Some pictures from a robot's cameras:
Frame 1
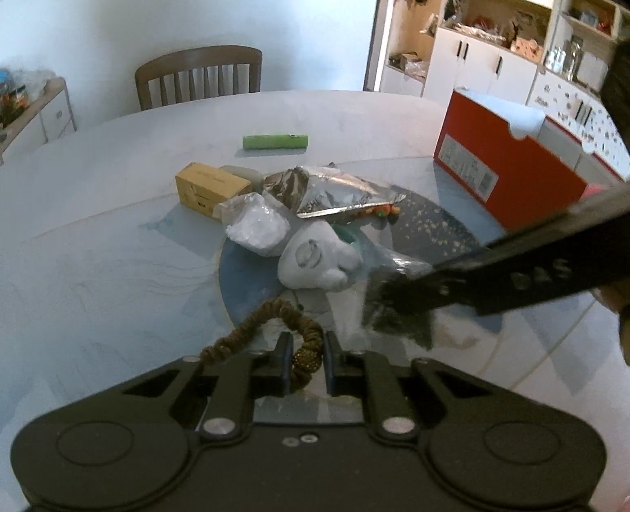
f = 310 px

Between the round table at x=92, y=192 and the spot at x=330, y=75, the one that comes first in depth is the round table at x=92, y=192.
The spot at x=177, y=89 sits 890 millimetres from the camera.
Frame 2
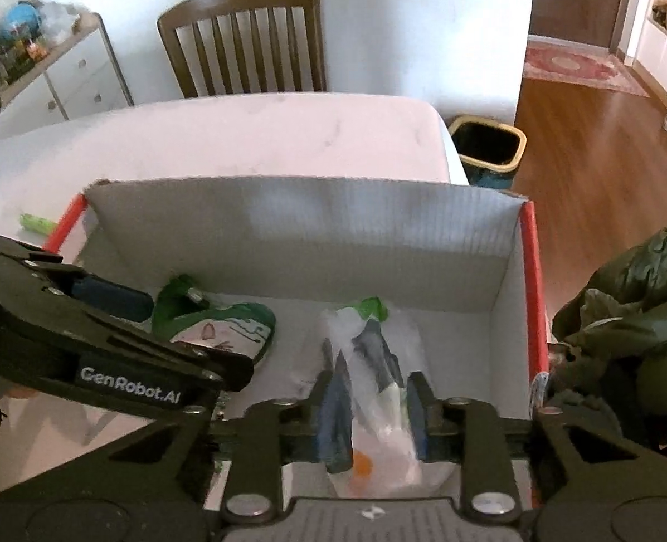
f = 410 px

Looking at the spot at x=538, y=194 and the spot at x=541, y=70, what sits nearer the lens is the spot at x=538, y=194.
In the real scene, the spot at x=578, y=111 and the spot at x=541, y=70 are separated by 419 millimetres, point to point.
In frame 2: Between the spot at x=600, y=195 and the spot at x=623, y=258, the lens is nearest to the spot at x=623, y=258.
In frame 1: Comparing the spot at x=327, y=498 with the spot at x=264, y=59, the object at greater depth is the spot at x=264, y=59.
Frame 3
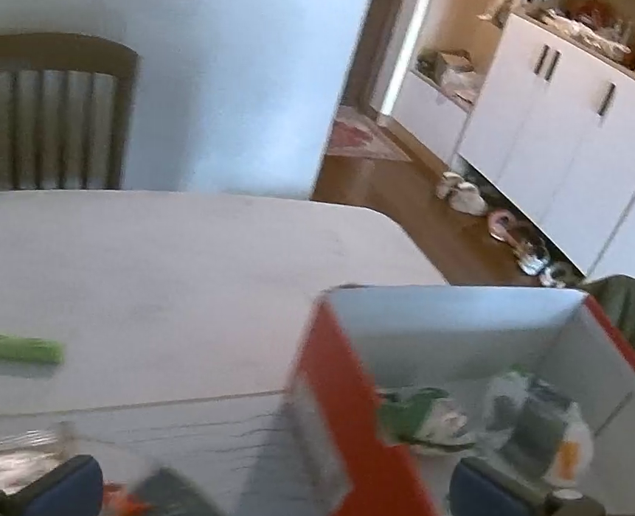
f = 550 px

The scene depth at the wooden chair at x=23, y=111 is 1002 millimetres.
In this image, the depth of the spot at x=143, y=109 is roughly 1213 millimetres.
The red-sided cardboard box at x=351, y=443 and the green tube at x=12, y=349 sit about 257 millimetres from each other.
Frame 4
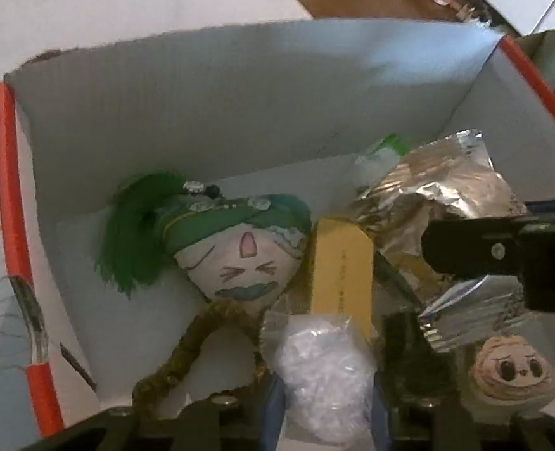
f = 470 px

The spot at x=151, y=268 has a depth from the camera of 240 millimetres.
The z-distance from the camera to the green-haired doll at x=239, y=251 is 217 millimetres.
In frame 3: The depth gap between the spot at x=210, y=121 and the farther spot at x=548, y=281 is 901 millimetres.
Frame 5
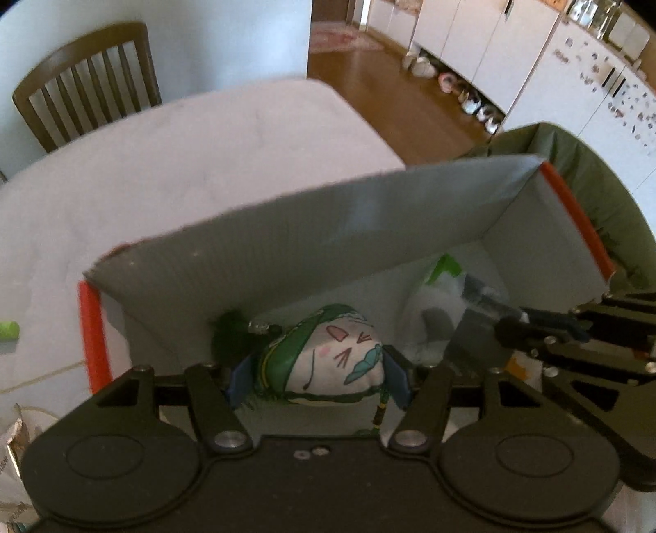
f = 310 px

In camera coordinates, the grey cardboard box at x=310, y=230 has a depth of 142 millimetres.
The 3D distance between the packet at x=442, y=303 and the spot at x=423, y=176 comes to 79 millimetres.
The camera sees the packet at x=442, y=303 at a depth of 176 millimetres.
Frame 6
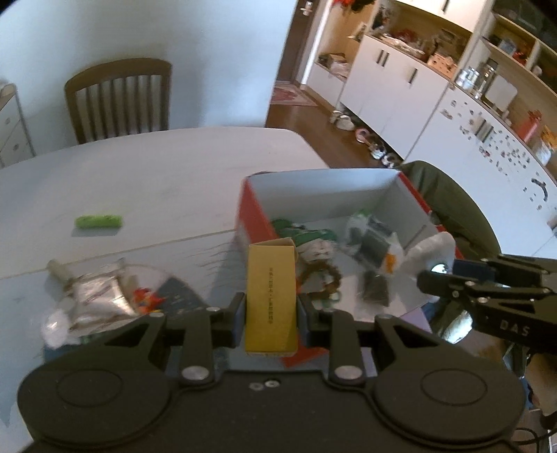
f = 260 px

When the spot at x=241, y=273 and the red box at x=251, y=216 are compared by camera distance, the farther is the spot at x=241, y=273.
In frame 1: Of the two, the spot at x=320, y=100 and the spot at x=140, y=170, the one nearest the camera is the spot at x=140, y=170.
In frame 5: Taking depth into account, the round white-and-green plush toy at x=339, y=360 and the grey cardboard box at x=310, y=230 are 60 millimetres apart.
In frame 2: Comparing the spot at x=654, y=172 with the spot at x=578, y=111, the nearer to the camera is the spot at x=654, y=172.
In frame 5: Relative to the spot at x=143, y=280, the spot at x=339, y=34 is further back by 1834 millimetres.
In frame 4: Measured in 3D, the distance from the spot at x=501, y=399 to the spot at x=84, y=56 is 256 millimetres.
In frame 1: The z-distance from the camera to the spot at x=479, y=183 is 322 millimetres.
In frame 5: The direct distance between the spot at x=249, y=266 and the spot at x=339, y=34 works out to 2738 millimetres.
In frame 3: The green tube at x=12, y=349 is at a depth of 360 millimetres.
